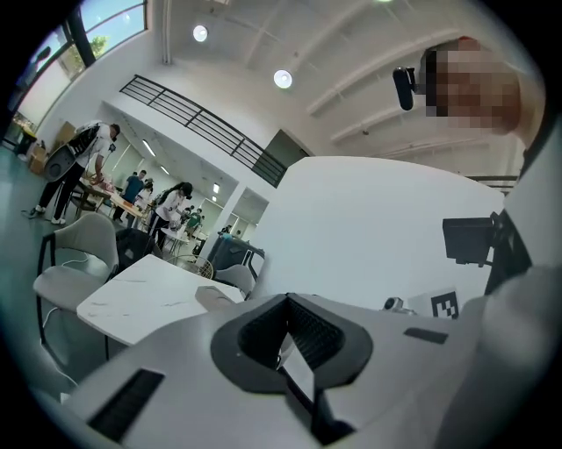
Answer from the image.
### Can you tell how far the point at [198, 117] is from the camera?
(a) 1.75 meters (b) 2.57 meters
b

### How far off is the point at [288, 137] from the point at [198, 117]?
(a) 1.64 meters (b) 4.99 meters (c) 2.86 meters
c

### Depth estimate for the point at [206, 125], please.
(a) 4.54 meters (b) 2.66 meters
b

### What's the z-distance of the point at [243, 126] from the camera?
(a) 1.01 meters (b) 0.56 meters (c) 1.80 meters (d) 3.21 meters
d

### Distance from camera to the point at [288, 137] minus distance to the point at [222, 110]: what is it?
(a) 2.61 meters (b) 0.58 meters (c) 1.23 meters
c

### What is the depth value of the point at [272, 171]?
(a) 1.89 meters (b) 3.78 meters (c) 2.67 meters
b

### What's the distance from my viewpoint to the point at [187, 285]?
(a) 0.63 meters (b) 1.22 meters (c) 0.17 meters (d) 0.33 meters
a

### Measure the point at [272, 171] to the point at [187, 285], straight line.
(a) 7.97 meters (b) 1.75 meters (c) 3.73 meters
c

